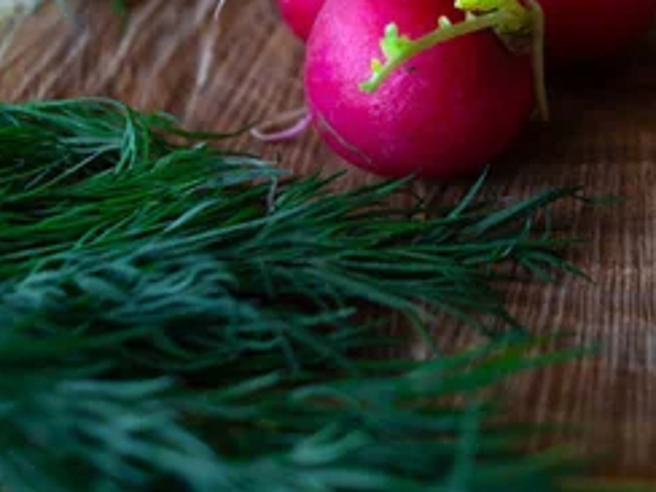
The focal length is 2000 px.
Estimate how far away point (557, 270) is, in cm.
23.6
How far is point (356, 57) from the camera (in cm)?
23.9
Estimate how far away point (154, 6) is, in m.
0.29
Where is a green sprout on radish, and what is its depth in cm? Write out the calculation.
Pixel: (477, 20)
Endpoints: (369, 63), (541, 22)
Span in pixels = √((541 - 369)² + (63 - 22)²) = 177 px
Actual span ≈ 2.1 cm
Distance from the camera = focal length · actual span / span in pixels = 2000 · 2.1 / 177 = 23.7 cm
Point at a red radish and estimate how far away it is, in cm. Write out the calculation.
Pixel: (423, 65)
Endpoints: (310, 111), (539, 14)
Span in pixels = √((539 - 310)² + (111 - 14)²) = 249 px
Actual span ≈ 3.0 cm
Distance from the camera = focal length · actual span / span in pixels = 2000 · 3.0 / 249 = 24.1 cm
